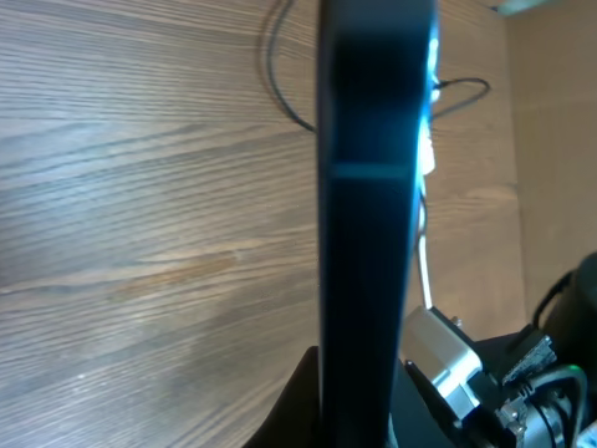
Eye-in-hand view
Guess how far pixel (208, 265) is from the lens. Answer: 41.3 cm.
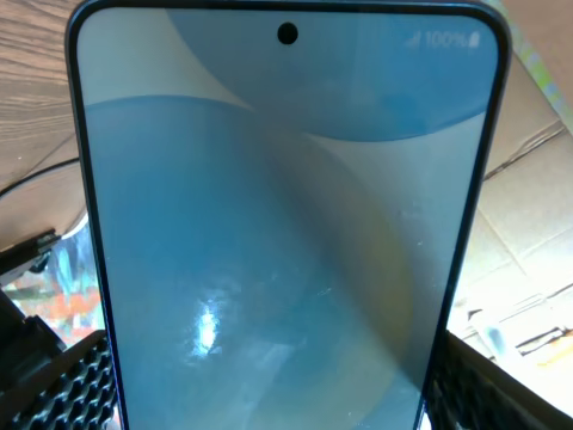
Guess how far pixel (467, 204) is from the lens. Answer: 7.8 cm.
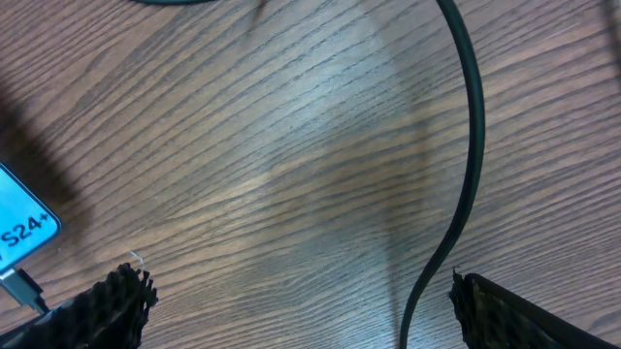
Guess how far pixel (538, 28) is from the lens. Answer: 17.1 cm.
